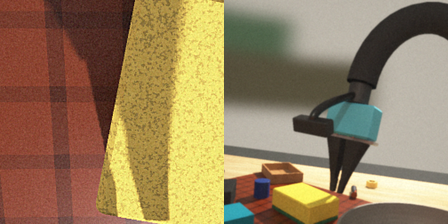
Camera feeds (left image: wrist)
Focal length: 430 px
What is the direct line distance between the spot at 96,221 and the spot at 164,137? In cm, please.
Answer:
Roughly 6.8 centimetres.
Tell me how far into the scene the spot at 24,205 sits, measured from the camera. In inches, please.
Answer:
I'd say 6.9 inches.
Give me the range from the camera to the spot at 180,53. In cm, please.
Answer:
Close to 11.5 centimetres.
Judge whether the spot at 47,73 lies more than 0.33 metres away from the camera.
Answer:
No.
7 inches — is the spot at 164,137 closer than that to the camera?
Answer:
Yes.
